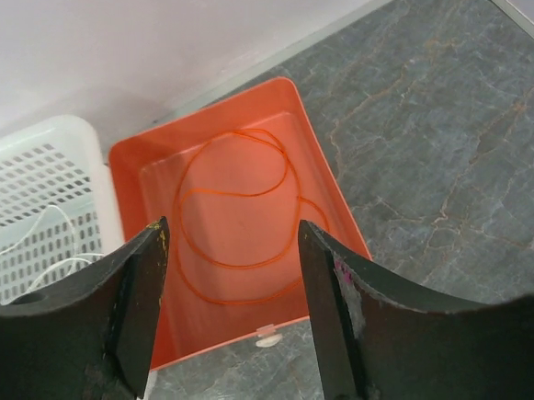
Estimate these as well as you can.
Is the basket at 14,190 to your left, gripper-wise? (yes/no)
Yes
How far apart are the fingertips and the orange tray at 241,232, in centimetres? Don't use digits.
Nineteen centimetres
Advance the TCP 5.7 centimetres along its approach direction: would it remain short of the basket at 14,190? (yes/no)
Yes
